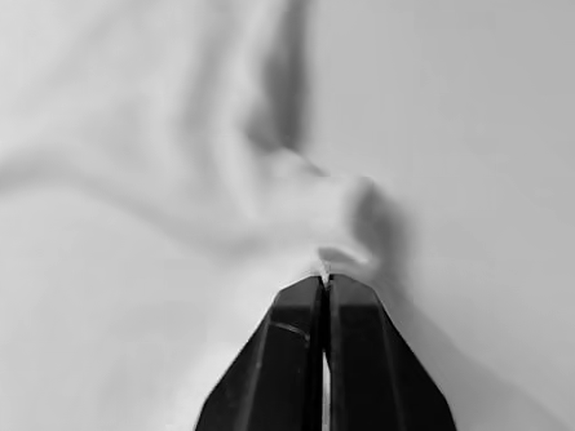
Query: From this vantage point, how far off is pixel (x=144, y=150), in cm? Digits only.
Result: 19.7
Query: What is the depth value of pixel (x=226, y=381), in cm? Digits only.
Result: 6.4
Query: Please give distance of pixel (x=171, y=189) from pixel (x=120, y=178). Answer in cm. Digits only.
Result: 3.1
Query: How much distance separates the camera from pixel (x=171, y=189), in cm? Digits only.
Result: 18.1
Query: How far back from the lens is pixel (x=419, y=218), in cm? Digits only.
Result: 14.2
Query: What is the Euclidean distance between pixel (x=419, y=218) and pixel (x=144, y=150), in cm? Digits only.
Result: 13.1
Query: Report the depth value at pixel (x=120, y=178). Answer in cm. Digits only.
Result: 19.6
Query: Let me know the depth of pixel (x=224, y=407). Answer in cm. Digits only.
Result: 6.0
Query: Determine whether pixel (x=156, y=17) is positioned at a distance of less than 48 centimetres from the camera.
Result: Yep
